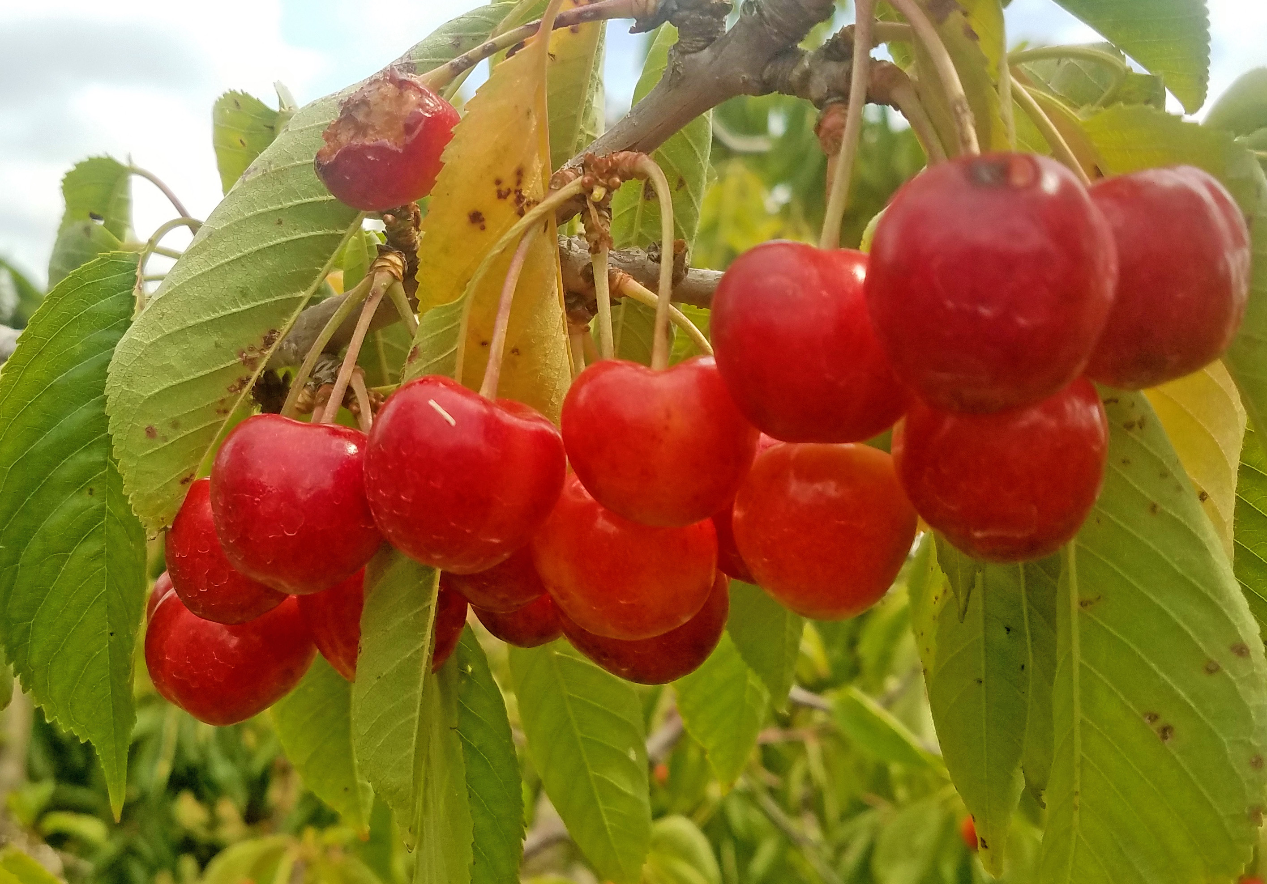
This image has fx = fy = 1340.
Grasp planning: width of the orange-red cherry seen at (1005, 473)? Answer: 2.1 cm
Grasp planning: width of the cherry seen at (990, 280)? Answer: 2.5 cm
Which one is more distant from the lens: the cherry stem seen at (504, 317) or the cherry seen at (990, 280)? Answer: The cherry stem is deeper.
